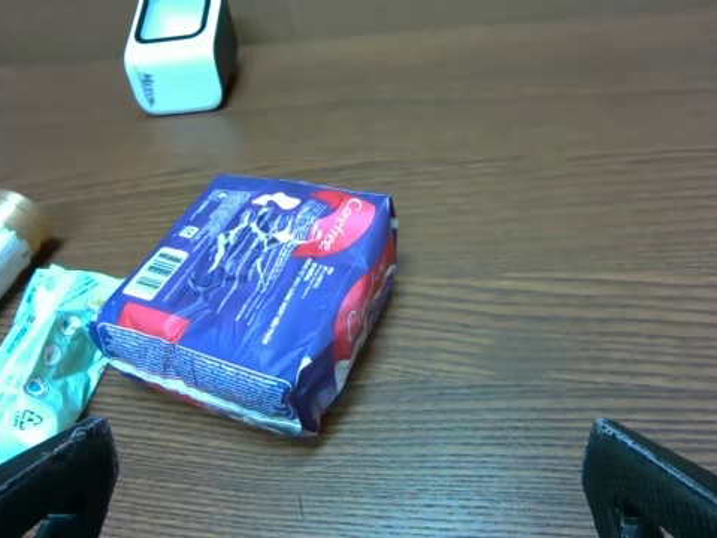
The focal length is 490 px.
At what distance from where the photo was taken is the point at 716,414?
22.0cm

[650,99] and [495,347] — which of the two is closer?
[495,347]

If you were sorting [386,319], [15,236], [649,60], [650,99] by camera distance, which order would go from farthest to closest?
1. [649,60]
2. [650,99]
3. [15,236]
4. [386,319]

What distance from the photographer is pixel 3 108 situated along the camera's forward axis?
1.788 feet

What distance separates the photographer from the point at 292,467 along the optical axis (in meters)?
0.226

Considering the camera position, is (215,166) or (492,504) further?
(215,166)

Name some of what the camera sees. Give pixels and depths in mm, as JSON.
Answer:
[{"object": "purple pack", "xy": [254, 301], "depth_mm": 221}]

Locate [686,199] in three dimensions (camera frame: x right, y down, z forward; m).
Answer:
(0.212, -0.045, 0.316)

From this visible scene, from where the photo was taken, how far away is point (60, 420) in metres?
0.232

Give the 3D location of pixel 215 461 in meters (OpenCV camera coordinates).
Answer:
(-0.069, 0.092, 0.231)

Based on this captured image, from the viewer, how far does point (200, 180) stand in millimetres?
396

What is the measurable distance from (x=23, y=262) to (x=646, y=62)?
0.538m

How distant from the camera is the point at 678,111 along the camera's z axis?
1.256 ft

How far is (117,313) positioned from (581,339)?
23.3 cm

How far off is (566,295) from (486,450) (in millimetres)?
104

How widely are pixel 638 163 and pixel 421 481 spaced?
0.272 metres

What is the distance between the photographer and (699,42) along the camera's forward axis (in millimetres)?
454

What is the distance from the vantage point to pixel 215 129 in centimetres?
45.0
